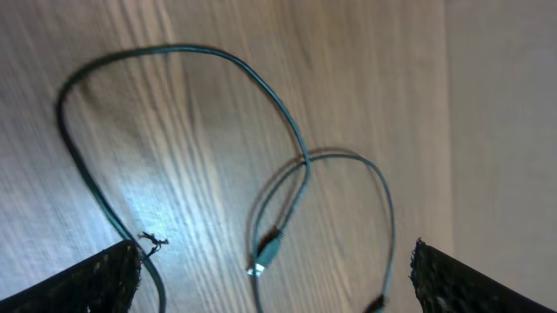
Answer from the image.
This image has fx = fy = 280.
Compute the depth of the point at (386,106) in camera coordinates.
roughly 34.7 cm
How far off is the point at (291,194) from whoever took this picture?
roughly 28.3 cm
Seen from the camera, which is farther off, the point at (292,269) or the point at (16,205)?
the point at (292,269)
How far into the scene is the point at (325,276), counting from the camera?
roughly 32.4 cm
Distance of the point at (59,49) from the lens?
roughly 17.2 cm
What's the distance to the point at (103,184) from the camera position?
roughly 19.2 cm
